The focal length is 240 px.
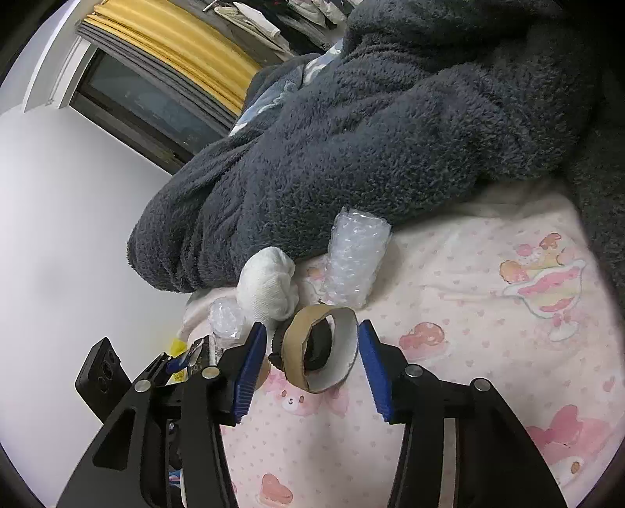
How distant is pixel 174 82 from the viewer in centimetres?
119.3

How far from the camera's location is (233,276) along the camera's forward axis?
274mm

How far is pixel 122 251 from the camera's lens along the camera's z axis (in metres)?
1.17

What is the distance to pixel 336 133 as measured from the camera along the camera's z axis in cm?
15.7

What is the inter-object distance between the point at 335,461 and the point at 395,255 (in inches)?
5.56

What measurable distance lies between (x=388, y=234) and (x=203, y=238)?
224mm

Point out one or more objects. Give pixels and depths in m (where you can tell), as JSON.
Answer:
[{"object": "bed", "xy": [469, 352], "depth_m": 0.095}, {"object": "cardboard ring", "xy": [320, 348]}]

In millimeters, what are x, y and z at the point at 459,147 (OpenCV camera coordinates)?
(82, -65, 104)

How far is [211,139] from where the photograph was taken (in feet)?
6.58

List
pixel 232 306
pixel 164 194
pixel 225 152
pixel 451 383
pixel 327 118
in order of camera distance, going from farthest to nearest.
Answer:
pixel 225 152, pixel 164 194, pixel 232 306, pixel 327 118, pixel 451 383

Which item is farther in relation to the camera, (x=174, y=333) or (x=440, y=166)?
(x=174, y=333)

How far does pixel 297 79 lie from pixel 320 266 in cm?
53.8

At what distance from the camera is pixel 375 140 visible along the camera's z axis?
0.426 ft

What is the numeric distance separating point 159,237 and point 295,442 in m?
0.29

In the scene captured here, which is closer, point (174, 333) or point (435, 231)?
point (435, 231)

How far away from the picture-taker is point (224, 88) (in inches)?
54.05

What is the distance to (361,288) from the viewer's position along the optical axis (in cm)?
15.4

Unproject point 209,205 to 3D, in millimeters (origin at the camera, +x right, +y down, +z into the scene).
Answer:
(-127, -72, 273)
